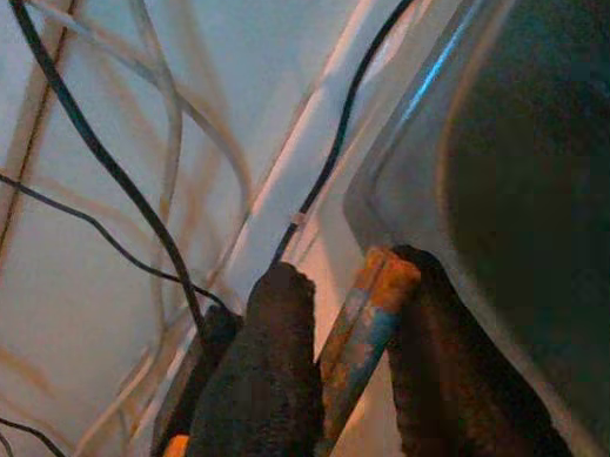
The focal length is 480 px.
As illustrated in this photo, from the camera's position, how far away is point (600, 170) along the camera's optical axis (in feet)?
0.793

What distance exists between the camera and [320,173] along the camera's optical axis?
34.7 cm

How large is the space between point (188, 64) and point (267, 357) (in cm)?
27.3

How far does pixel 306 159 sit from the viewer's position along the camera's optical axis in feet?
1.138

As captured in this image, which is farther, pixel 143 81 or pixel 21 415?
pixel 21 415

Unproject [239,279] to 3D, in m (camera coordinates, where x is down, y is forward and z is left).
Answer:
(0.041, 0.378, 0.052)

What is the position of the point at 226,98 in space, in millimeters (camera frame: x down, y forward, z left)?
(-86, 321, 52)

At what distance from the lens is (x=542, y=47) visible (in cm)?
23.6

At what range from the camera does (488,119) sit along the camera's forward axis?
234 mm

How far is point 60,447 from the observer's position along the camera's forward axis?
0.440m

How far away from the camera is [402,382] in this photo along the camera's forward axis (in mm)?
82

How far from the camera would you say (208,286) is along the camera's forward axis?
0.387m

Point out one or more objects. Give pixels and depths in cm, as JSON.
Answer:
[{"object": "thin stick-like utensil", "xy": [361, 322], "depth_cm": 8.5}]

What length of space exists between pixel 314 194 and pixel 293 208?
0.073 ft

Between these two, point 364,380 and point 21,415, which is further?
point 21,415

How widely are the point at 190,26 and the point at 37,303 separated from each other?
238mm

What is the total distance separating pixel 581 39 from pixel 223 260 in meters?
0.273

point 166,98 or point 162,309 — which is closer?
point 166,98
